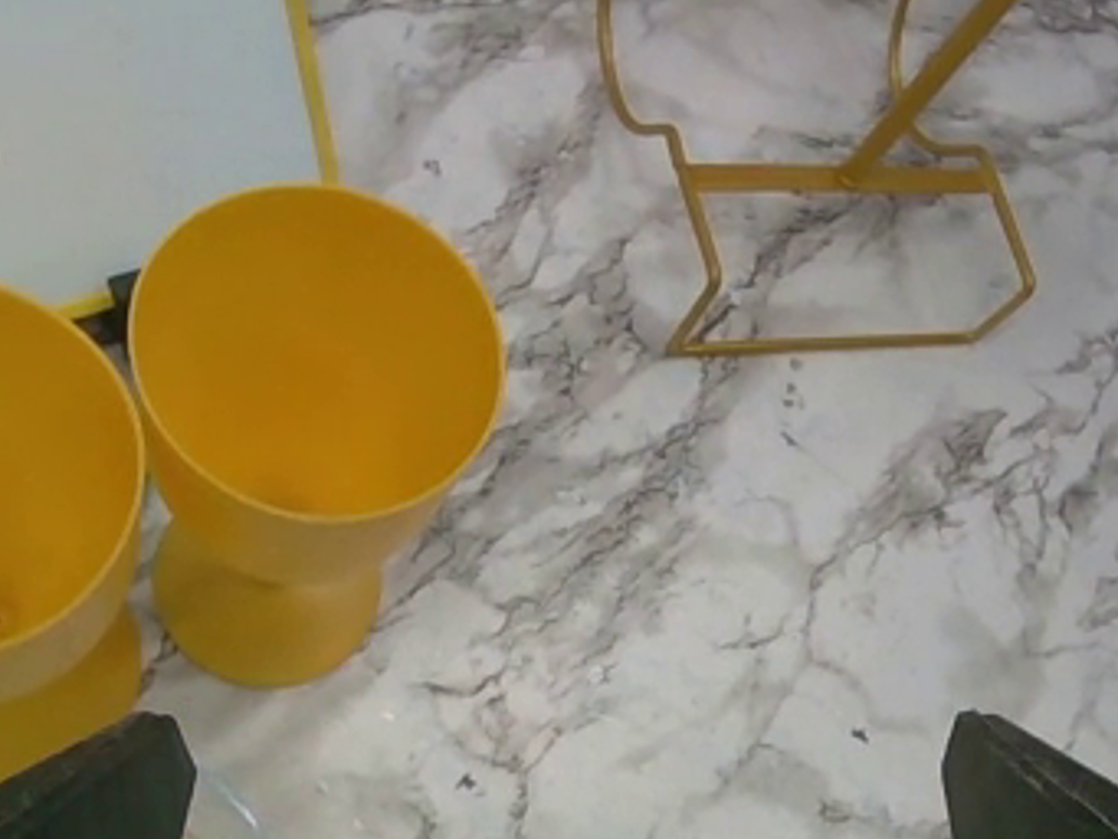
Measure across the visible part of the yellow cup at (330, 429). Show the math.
True size ~ 7.7 cm
Endpoints: (151, 448), (496, 413)
Apparent size = sqrt((496 - 151)**2 + (448 - 413)**2) = 347 px
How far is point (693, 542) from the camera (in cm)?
49.3
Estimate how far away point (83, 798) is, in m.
0.122
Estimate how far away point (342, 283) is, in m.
0.323
